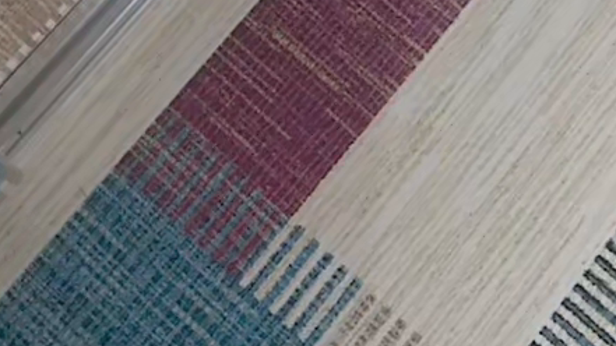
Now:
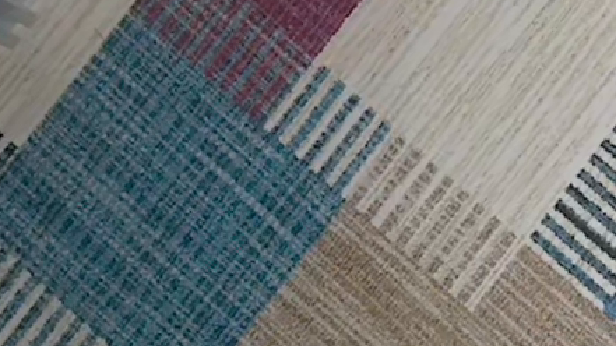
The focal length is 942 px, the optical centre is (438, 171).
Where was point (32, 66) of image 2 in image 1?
[15, 222]
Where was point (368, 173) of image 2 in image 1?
[339, 328]
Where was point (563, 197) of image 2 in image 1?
out of view
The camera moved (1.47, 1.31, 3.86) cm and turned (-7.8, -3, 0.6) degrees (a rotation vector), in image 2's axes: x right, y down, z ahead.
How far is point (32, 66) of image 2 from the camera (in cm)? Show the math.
Same point in image 1: (15, 222)
Lens distortion: small, but non-square pixels can throw off triangulation
Depth by eye ≈ 70.8 cm
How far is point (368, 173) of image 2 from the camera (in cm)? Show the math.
Same point in image 1: (339, 328)
Lens distortion: small, but non-square pixels can throw off triangulation
Depth by eye ≈ 69.9 cm
